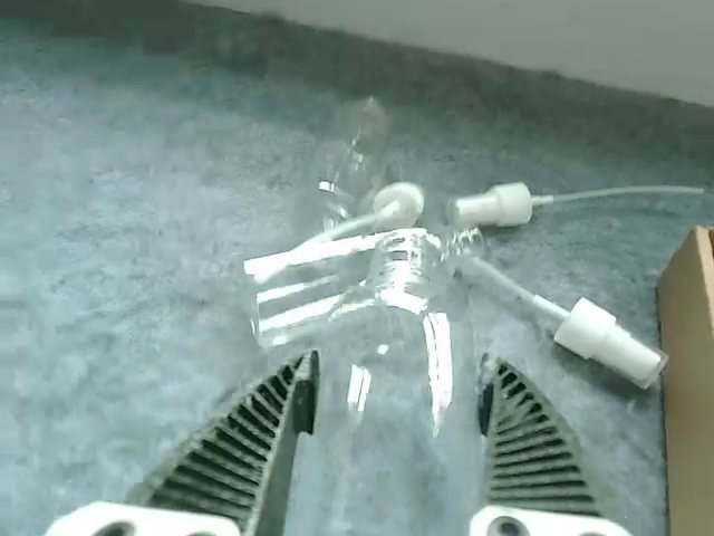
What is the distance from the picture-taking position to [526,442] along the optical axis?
0.092 m

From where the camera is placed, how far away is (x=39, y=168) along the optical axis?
29.7 cm

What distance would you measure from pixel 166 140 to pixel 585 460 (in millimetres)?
311

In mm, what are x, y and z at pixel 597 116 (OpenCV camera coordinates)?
(168, -112, 373)

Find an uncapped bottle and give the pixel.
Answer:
(392, 324)

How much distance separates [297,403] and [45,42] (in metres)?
0.440

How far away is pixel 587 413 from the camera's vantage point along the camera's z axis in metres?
0.211

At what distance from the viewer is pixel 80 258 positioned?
0.821ft

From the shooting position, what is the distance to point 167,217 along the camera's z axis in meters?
0.274

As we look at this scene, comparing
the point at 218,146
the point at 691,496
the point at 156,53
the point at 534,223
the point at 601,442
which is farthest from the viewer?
the point at 156,53

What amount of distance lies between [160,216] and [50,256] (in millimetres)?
55

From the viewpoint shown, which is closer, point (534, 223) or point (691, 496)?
point (691, 496)

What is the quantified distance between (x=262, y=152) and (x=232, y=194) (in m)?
0.045

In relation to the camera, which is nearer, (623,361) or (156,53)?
(623,361)

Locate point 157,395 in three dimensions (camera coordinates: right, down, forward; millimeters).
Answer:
(-85, 51, 204)

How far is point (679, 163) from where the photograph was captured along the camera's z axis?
339mm

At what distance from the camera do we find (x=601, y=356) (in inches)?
8.59

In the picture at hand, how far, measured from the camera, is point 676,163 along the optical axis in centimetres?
33.9
